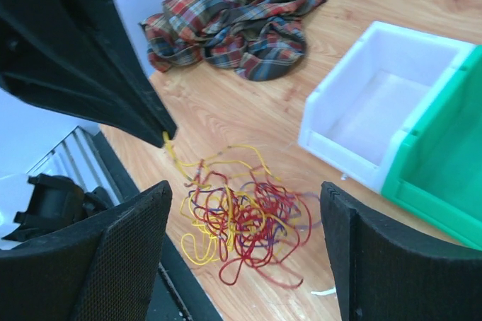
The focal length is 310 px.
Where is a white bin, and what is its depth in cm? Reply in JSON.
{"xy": [372, 97], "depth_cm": 42.2}
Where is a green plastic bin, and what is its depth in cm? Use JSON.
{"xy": [474, 176], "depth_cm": 32.6}
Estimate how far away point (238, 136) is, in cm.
48.3
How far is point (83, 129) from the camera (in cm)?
67.2
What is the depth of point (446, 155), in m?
0.347
